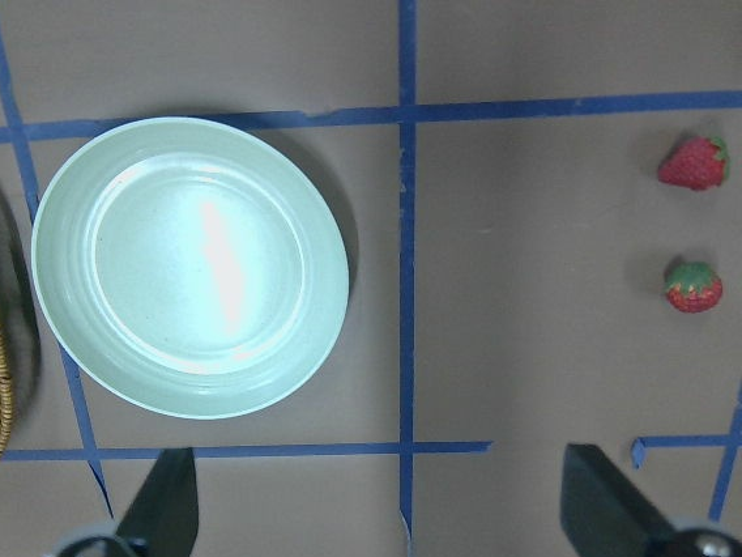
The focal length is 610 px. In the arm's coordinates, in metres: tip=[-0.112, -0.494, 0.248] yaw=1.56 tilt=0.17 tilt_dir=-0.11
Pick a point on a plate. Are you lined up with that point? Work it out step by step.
Plate: pixel (188, 255)
Spot straight below the gripper: (366, 232)
Offset right in the image ≈ -0.114 m
Offset up in the image ≈ -0.011 m
Image right, in the arm's axes = (cos(yaw), sin(yaw)) = (cos(1.56), sin(1.56)) = (0.011, 1.000)
Image up, in the arm's axes = (-sin(yaw), cos(yaw)) = (-1.000, 0.011)
Move = offset right × image right + offset up × image up = -0.114 × (0.011, 1.000) + (-0.011) × (-1.000, 0.011) = (0.010, -0.114) m
New position = tip + move = (-0.112, -0.494) + (0.010, -0.114) = (-0.102, -0.608) m
Length of the move = √(0.010² + (-0.114)²) = 0.114 m
Lined up (within 0.02 m)? 0.114 ≥ 0.02, so no
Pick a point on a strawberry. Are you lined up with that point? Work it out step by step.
Strawberry: pixel (694, 284)
Spot straight below the gripper: (366, 232)
Offset right in the image ≈ 0.199 m
Offset up in the image ≈ -0.030 m
Image right, in the arm's axes = (cos(yaw), sin(yaw)) = (cos(1.56), sin(1.56)) = (0.011, 1.000)
Image up, in the arm's axes = (-sin(yaw), cos(yaw)) = (-1.000, 0.011)
Move = offset right × image right + offset up × image up = 0.199 × (0.011, 1.000) + (-0.030) × (-1.000, 0.011) = (0.032, 0.199) m
New position = tip + move = (-0.112, -0.494) + (0.032, 0.199) = (-0.080, -0.295) m
Length of the move = √(0.032² + 0.199²) = 0.202 m
Lined up (within 0.02 m)? 0.202 ≥ 0.02, so no
